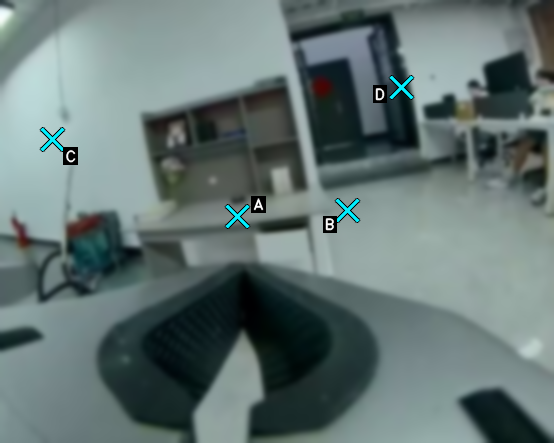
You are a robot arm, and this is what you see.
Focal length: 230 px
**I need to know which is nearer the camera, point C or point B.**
Point C.

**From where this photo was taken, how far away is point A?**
1.00 m.

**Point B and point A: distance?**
1.91 m.

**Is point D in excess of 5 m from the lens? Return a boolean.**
False

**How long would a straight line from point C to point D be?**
4.87 m.

